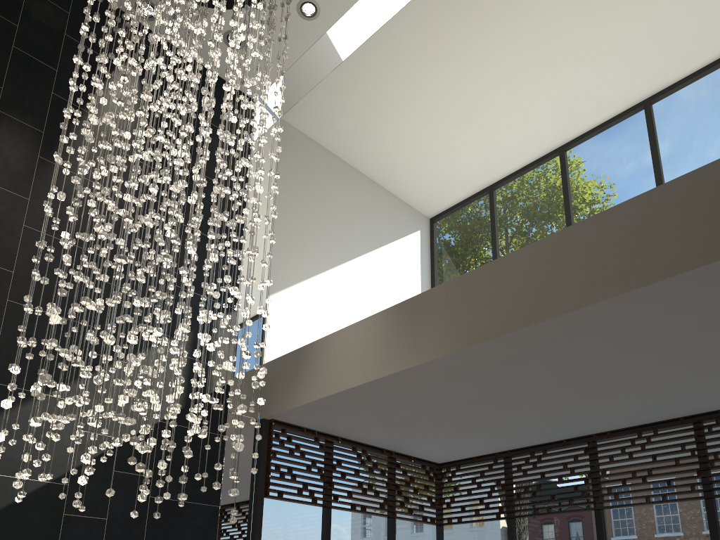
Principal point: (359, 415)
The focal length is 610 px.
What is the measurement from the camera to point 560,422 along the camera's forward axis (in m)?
5.00

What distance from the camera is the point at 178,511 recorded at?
4401 millimetres

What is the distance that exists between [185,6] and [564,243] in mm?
2913

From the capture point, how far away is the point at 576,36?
16.8 feet

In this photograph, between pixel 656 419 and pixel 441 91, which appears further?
pixel 441 91

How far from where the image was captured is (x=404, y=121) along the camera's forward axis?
237 inches

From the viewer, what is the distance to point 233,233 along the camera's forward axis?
3566 millimetres

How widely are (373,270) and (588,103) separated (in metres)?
2.58

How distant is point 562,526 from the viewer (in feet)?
17.7

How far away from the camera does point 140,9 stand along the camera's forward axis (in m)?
3.37

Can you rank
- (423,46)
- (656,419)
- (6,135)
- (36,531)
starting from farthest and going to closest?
(423,46) > (656,419) > (6,135) > (36,531)

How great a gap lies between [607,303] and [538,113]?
3746mm

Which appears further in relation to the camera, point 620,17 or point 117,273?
point 620,17

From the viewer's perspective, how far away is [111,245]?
3.38m

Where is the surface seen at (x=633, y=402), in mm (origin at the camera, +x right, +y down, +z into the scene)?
(2026, -97, 4485)

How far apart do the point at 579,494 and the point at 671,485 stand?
2.57ft

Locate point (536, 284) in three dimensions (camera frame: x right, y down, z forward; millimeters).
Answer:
(972, -724, 3344)

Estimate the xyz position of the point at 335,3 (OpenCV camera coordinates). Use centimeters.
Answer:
(-20, -331, 487)

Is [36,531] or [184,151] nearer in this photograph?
[184,151]

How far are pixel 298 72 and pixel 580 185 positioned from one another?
2.93 meters

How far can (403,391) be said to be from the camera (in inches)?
172

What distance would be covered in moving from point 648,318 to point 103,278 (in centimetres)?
289

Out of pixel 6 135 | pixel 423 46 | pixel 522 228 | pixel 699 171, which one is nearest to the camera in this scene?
pixel 699 171
